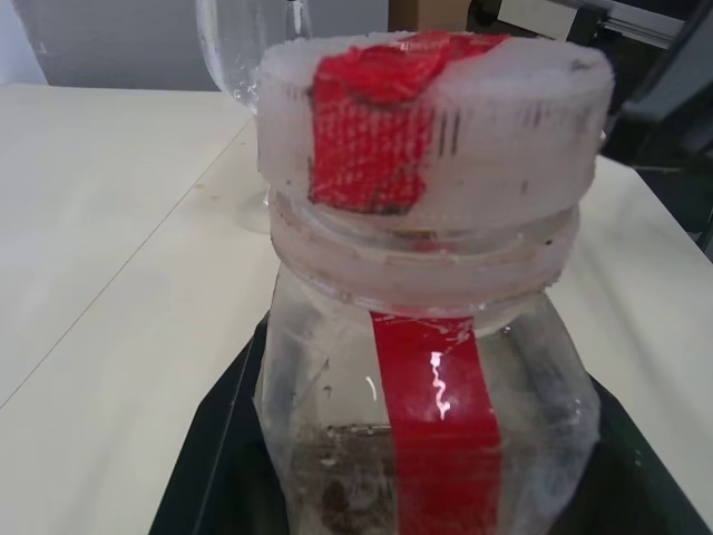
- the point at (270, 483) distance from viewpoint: 6.1 cm
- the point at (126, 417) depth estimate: 20.9 cm
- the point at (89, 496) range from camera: 18.0 cm
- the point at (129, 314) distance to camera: 26.4 cm
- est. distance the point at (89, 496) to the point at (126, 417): 3.7 cm
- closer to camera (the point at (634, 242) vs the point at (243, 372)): the point at (243, 372)
